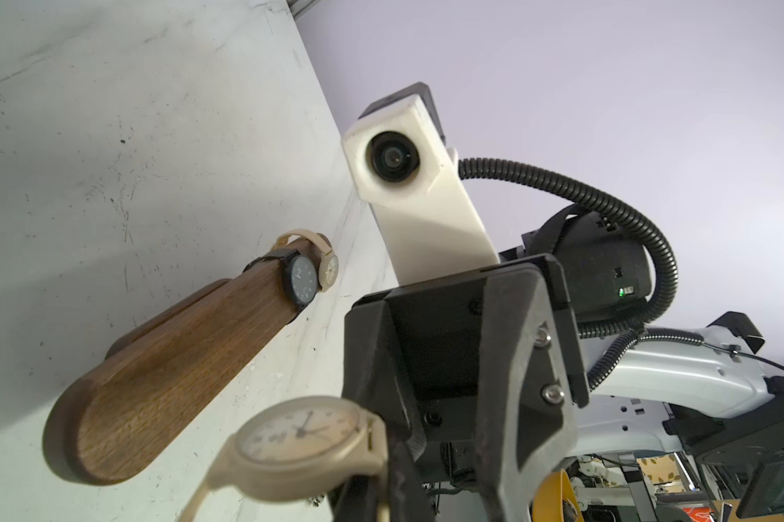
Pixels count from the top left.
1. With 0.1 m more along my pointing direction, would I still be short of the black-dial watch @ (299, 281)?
yep
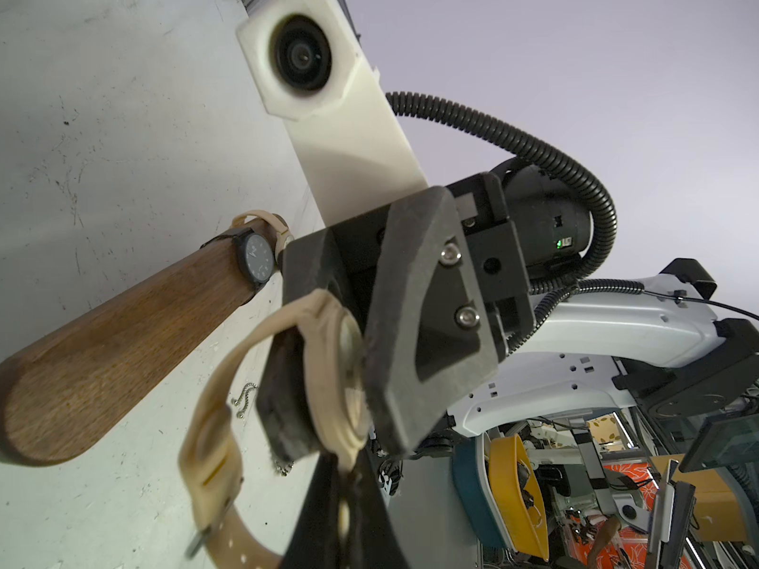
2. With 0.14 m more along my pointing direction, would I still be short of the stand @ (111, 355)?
nope
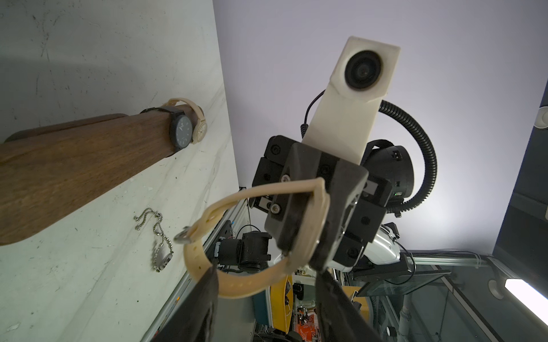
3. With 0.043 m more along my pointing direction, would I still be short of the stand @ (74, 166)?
yep
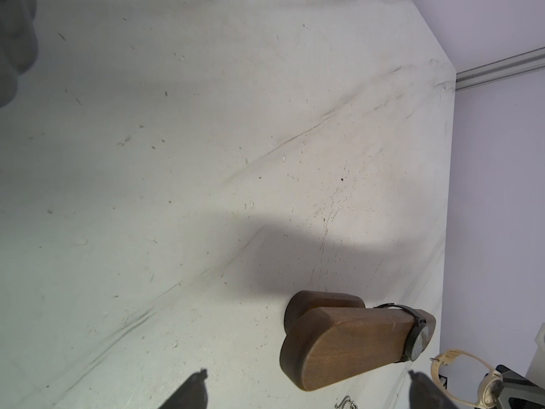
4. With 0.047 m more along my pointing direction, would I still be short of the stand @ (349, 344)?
yep
